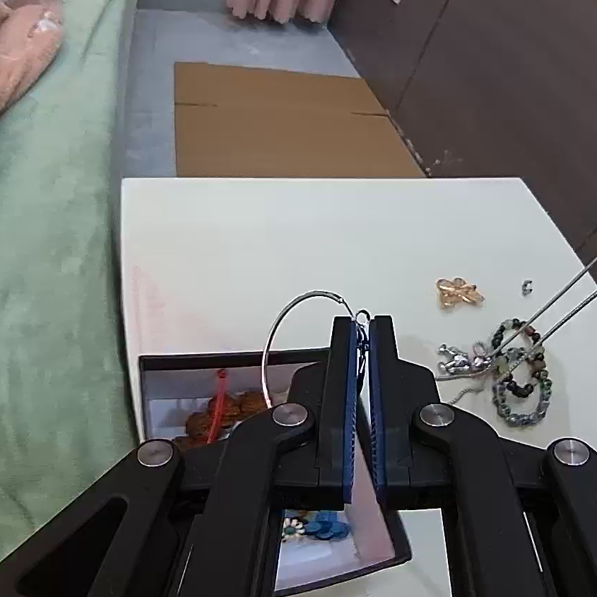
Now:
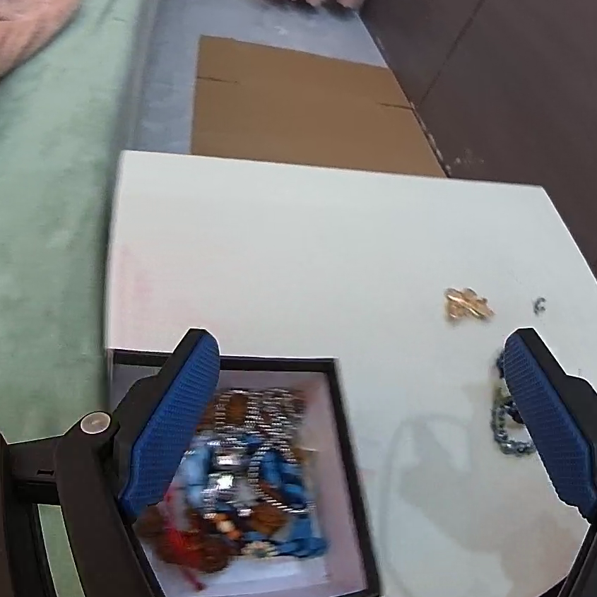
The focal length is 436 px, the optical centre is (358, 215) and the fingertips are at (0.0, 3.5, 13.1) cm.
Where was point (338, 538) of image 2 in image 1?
[365, 516]
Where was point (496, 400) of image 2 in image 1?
[496, 378]
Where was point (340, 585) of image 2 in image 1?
[370, 559]
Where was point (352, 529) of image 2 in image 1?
[377, 506]
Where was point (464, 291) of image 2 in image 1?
[454, 280]
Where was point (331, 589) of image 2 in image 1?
[364, 562]
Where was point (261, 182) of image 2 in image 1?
[251, 196]
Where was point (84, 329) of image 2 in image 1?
[104, 348]
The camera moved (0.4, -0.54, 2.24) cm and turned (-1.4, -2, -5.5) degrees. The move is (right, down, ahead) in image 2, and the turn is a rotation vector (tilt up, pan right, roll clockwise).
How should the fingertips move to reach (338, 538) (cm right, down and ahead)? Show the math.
Same point in image 1: (365, 516)
Lens distortion: too large to triangulate
Depth by eye ≈ 16.1 cm
Right of the camera ≈ -0.9 cm
Down from the camera ≈ 15.0 cm
Offset = (right, down, depth) - fingertips = (-0.9, 15.0, 16.1) - (0.0, 3.5, 13.1) = (-0.9, 11.5, 3.0) cm
If I closed now, would that point be between the fingertips? no
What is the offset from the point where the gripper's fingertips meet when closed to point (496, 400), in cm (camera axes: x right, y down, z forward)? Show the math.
Same point in image 1: (496, 378)
Lens distortion: too large to triangulate
Depth by eye ≈ 28.0 cm
Right of the camera ≈ 9.8 cm
Down from the camera ≈ 13.2 cm
Offset = (right, down, depth) - fingertips = (9.8, 13.2, 28.0) - (0.0, 3.5, 13.1) = (9.8, 9.7, 14.9) cm
If I closed now, would that point be between the fingertips? no
